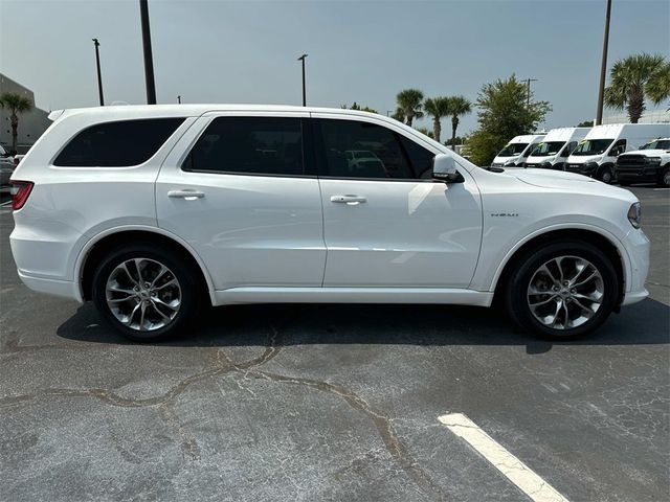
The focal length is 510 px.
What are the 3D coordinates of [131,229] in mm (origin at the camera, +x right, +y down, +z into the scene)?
(-1533, -162, 3820)

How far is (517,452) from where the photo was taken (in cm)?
262

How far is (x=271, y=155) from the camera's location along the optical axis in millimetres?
3904

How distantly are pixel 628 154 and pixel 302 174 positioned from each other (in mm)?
20010

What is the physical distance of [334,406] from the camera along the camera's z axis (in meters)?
3.08

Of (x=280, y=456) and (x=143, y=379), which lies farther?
(x=143, y=379)

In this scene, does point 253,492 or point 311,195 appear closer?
point 253,492

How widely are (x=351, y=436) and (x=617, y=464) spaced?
134 cm

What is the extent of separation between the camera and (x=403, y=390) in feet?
10.7

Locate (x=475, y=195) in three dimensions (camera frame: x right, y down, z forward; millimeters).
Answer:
(1066, -424, 3844)

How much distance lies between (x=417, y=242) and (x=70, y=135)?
278 cm

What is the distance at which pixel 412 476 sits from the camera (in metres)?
2.42

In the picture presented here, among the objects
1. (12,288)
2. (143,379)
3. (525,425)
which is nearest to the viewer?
(525,425)

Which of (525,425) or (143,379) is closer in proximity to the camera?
(525,425)

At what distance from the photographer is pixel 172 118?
12.8 feet

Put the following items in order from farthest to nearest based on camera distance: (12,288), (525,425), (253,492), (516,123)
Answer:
(516,123), (12,288), (525,425), (253,492)

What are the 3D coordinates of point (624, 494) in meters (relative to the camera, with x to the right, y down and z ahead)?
(1.32, 1.11, 2.32)

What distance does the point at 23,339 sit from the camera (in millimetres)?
4164

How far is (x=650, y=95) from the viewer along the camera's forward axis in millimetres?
31047

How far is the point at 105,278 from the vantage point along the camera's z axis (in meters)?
3.92

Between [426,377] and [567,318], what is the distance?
55.0 inches

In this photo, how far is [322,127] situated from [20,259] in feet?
8.48

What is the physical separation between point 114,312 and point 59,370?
1.92 feet
